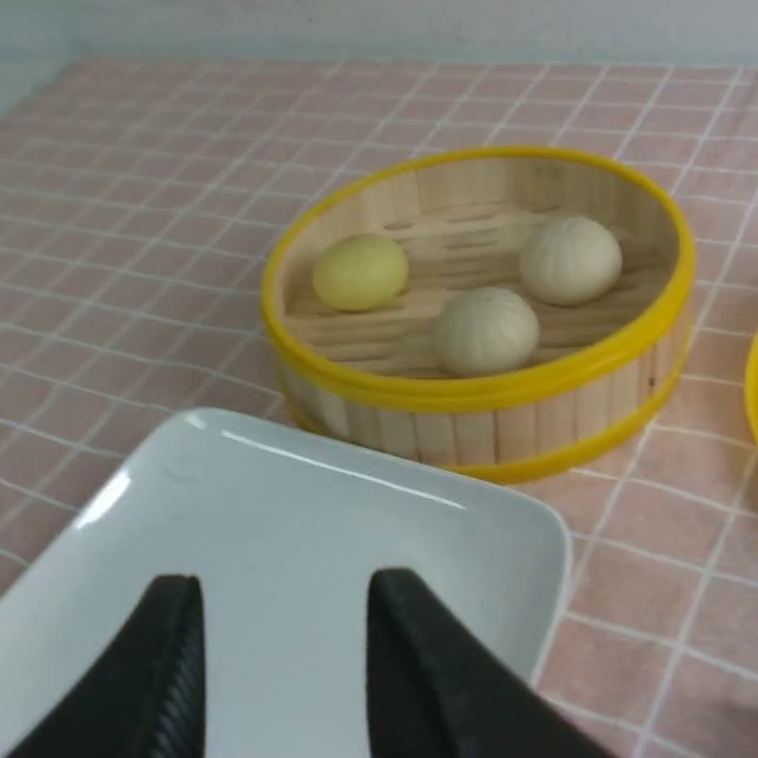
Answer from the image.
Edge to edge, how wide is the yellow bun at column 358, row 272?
0.055 m.

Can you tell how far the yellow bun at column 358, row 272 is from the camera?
0.548 m.

